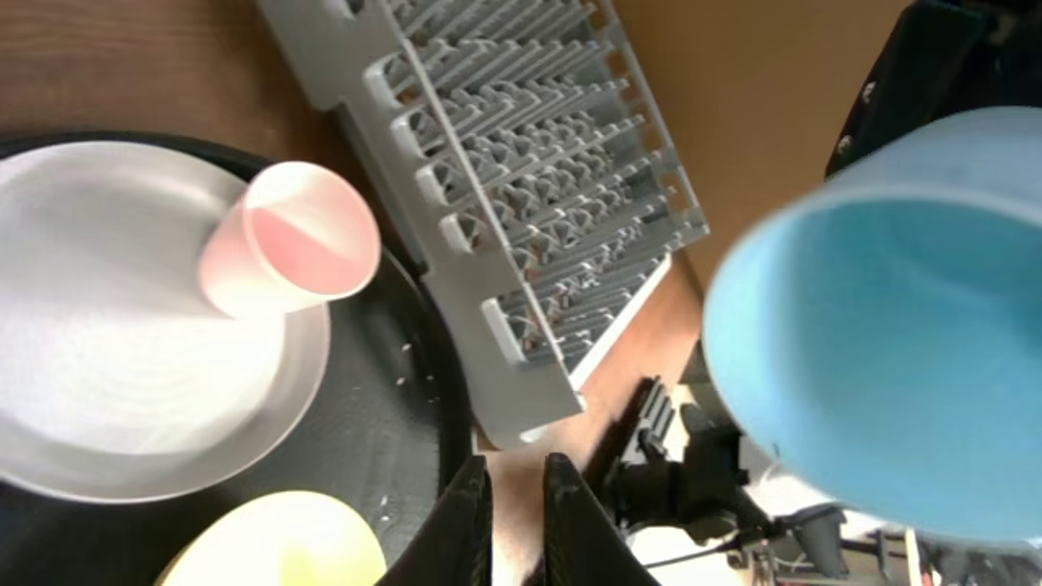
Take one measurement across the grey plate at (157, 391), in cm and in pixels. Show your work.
Actual size ≈ 18.9 cm
Opposite edges: (165, 150), (165, 497)
Size in pixels = 497 − 150 = 347 px
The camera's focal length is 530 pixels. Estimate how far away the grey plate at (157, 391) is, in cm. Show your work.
Distance from the camera = focal length × actual size / size in pixels = 530 × 18.9 / 347 = 28.9 cm
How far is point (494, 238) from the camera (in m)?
0.385
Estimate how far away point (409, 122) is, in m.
0.398
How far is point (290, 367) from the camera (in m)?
0.334
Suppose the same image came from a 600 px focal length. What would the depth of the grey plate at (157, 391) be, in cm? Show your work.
Distance from the camera = focal length × actual size / size in pixels = 600 × 18.9 / 347 = 32.7 cm
